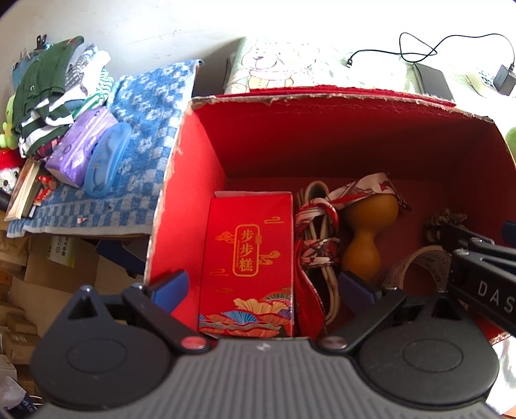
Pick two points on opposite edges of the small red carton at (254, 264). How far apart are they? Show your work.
True span ≈ 8.0 cm
Opposite edges: (203, 263), (292, 265)
Apparent span = √((292 − 203)² + (265 − 263)²) = 89 px
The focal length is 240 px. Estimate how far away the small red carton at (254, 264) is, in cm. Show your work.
Distance = focal length × true span ÷ apparent span = 240 × 8.0 ÷ 89 = 21.6 cm
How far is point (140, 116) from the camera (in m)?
0.399
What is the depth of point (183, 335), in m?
0.062
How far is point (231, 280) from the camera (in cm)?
20.1
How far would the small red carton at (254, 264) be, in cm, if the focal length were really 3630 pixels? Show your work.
Distance = focal length × true span ÷ apparent span = 3630 × 8.0 ÷ 89 = 326.3 cm
